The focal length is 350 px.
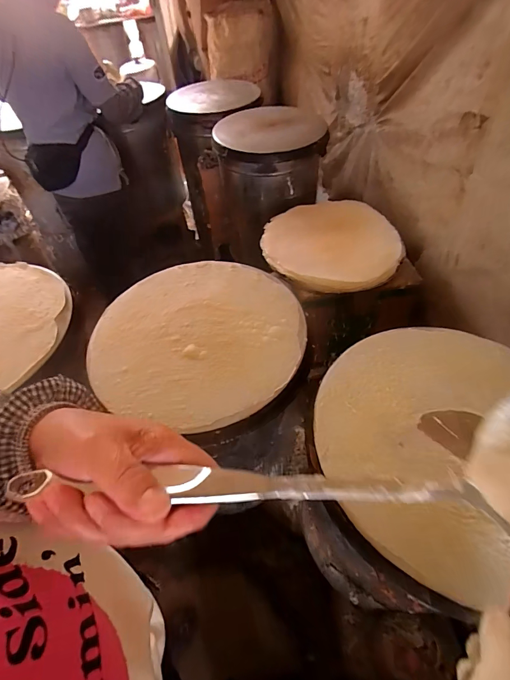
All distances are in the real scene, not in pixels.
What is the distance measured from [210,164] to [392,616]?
1.505 metres

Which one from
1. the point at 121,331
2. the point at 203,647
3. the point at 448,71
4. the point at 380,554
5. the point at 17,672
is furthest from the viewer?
the point at 203,647

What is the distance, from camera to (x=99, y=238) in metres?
1.956

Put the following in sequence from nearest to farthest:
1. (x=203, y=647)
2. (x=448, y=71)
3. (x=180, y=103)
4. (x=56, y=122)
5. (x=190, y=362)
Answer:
(x=190, y=362) → (x=448, y=71) → (x=203, y=647) → (x=56, y=122) → (x=180, y=103)

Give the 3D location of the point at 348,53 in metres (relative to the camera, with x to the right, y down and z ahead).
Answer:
(0.329, -1.010, 1.236)

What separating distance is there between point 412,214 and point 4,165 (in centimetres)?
179.7

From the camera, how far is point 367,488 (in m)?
0.196

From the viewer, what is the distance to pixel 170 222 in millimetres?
2026

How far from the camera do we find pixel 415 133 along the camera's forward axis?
39.97 inches

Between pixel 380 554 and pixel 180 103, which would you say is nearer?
pixel 380 554

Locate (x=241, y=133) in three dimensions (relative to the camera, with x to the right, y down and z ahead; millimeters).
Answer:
(-45, -678, 1153)

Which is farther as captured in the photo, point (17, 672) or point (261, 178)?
point (261, 178)

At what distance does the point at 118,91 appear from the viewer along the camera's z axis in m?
1.299

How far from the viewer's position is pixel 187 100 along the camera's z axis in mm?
1468

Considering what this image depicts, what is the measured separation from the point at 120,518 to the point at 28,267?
793mm

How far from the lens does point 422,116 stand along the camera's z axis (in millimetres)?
997

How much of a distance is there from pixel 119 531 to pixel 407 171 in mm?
1216

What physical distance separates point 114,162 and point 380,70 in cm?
101.4

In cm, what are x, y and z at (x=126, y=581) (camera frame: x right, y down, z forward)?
(-11.8, 22.1, 32.2)

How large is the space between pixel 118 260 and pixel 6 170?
0.652 meters

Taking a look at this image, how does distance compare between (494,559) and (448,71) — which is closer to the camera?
(494,559)

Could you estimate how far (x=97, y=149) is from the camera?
1372 millimetres

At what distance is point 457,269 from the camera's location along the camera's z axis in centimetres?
101.2
